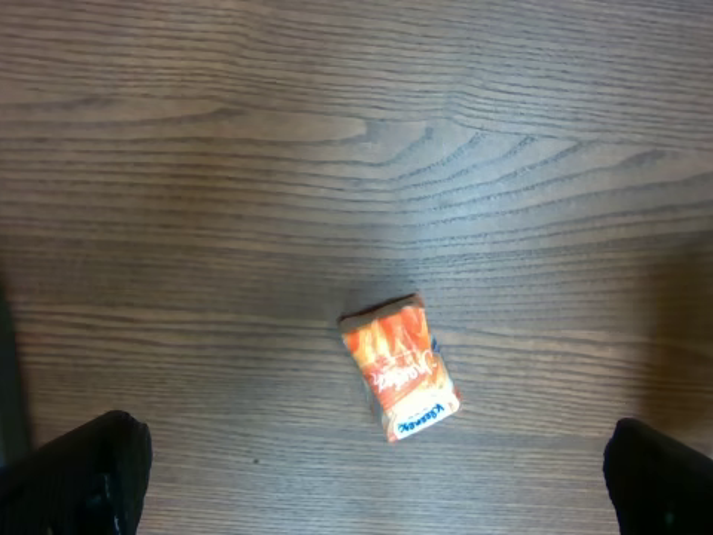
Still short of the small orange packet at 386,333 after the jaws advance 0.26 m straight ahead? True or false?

False

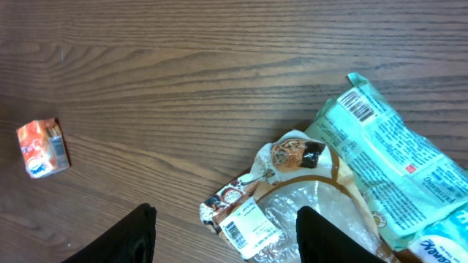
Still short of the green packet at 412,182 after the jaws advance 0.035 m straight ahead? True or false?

True

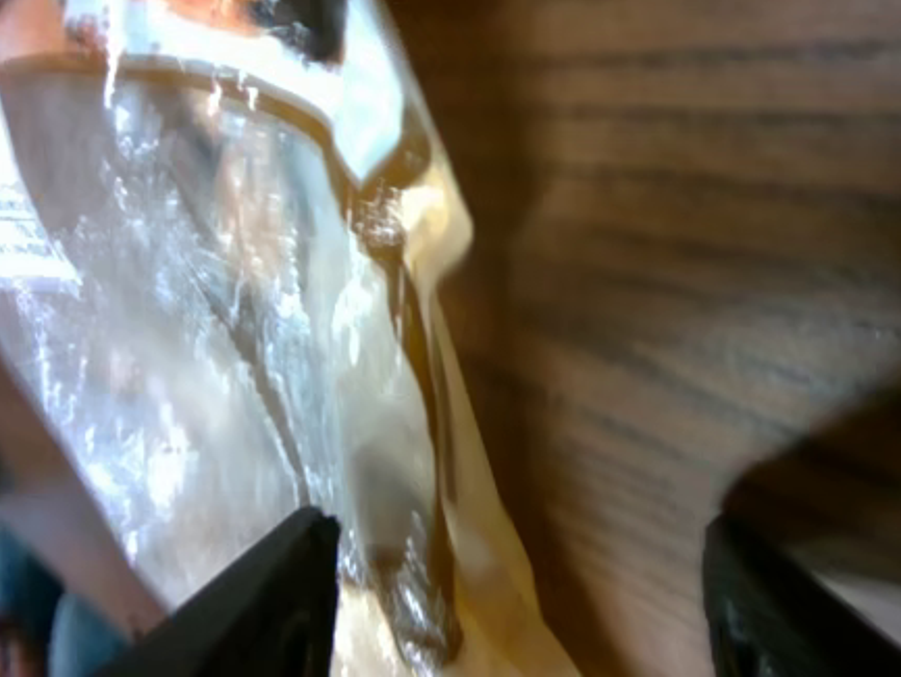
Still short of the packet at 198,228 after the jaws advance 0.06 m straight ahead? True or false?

False

